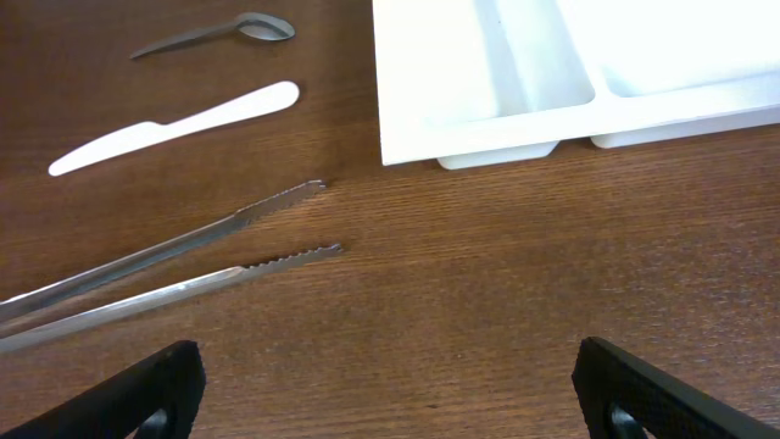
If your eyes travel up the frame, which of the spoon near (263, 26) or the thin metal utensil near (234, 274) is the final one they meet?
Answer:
The spoon.
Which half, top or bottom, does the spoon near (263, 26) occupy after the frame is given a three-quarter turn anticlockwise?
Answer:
Top.
